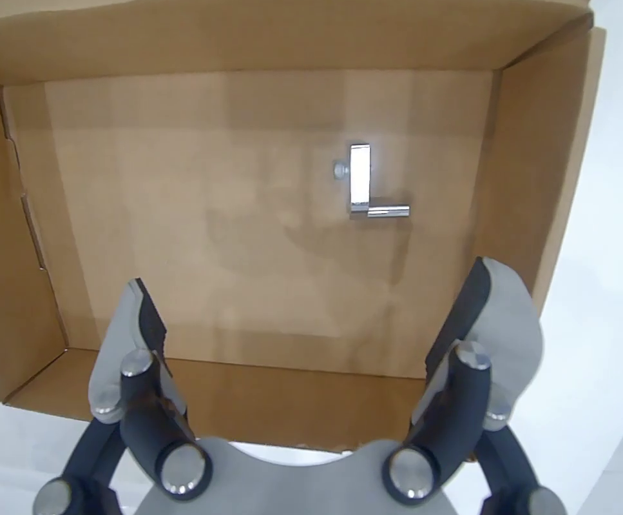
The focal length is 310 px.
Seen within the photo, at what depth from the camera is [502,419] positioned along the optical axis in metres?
0.077

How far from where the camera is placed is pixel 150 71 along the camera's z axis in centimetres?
16.8

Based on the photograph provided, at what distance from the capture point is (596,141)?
6.97 inches

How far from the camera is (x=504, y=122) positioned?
16.4 centimetres

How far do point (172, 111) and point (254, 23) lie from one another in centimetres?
8.0

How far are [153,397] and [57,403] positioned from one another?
0.185 meters

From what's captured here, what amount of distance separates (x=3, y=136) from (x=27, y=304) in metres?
0.115

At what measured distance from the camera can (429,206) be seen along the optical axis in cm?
19.0

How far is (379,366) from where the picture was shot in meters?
0.226

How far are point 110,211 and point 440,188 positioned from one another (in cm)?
21.3

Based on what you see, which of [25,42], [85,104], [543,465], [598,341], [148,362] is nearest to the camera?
[148,362]

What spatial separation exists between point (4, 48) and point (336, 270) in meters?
0.217

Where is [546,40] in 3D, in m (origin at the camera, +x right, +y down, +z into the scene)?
(0.102, -0.094, 0.131)

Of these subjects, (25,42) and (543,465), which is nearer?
(25,42)

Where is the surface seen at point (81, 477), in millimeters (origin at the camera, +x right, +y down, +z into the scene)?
(-55, 53, 67)

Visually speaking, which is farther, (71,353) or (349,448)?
(71,353)

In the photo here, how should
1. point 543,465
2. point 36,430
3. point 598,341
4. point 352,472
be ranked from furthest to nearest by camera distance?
point 36,430 > point 543,465 > point 598,341 > point 352,472

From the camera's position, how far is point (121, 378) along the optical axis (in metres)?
0.080

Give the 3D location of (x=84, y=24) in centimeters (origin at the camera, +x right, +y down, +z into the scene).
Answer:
(-9.6, -10.0, 11.9)

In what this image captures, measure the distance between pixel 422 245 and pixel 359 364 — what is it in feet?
0.318

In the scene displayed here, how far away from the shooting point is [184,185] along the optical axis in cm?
19.2

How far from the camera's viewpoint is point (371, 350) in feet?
0.729

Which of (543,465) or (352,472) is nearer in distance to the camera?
(352,472)
